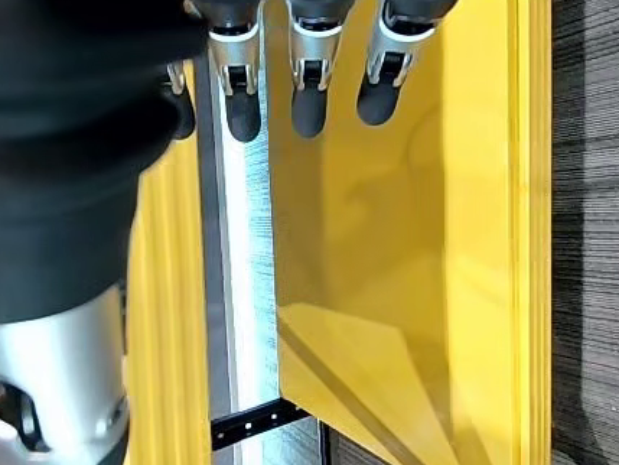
The point at (116,215) vs the point at (188,371), which is nearer the lens? the point at (116,215)
Distance of the point at (313,107) from camera < 8 cm? Return a boolean. false
camera to the point at (325,324) distance pls ~62.2 cm
Camera distance of the point at (473,130)? ~38.8 cm
What distance is the point at (94,376) from the camera at? ~7.3 cm
Can you measure the point at (116,215) to the point at (473,130)? ~37.6 cm
